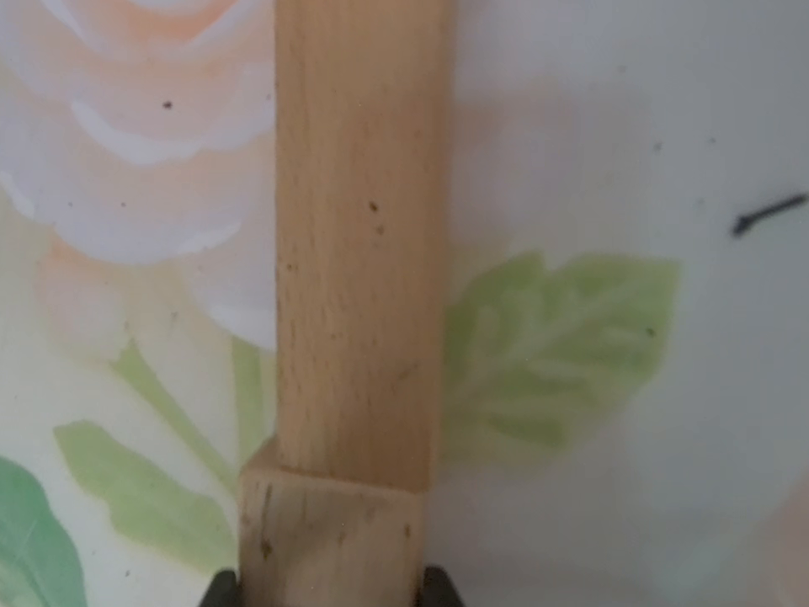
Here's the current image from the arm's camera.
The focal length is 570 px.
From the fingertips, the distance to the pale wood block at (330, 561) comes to 13 mm.
